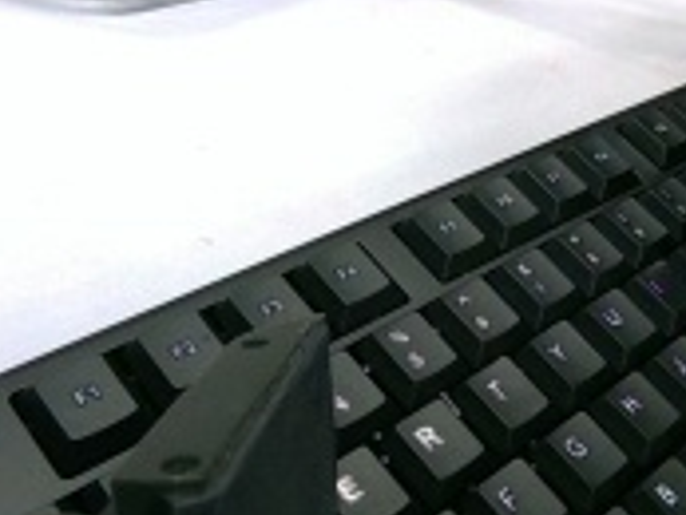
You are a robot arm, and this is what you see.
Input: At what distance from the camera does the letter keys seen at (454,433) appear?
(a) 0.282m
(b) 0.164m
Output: b
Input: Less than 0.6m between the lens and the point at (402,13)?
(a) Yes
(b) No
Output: a
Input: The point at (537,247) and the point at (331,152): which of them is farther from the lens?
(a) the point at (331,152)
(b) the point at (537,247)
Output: a
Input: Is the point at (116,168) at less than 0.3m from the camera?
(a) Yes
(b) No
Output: a
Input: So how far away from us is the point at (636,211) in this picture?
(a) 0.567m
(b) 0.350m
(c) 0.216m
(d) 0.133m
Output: c
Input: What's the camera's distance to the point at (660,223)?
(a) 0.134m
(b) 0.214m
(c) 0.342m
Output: b
